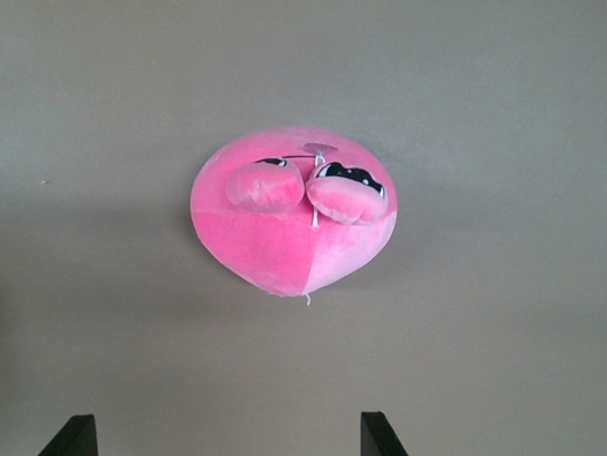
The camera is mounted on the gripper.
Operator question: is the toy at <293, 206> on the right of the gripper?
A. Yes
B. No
A
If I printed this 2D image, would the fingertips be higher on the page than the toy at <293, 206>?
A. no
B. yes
A
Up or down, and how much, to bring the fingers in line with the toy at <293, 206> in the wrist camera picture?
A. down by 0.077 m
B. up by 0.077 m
B
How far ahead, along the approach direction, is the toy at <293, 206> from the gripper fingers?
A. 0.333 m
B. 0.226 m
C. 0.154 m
C
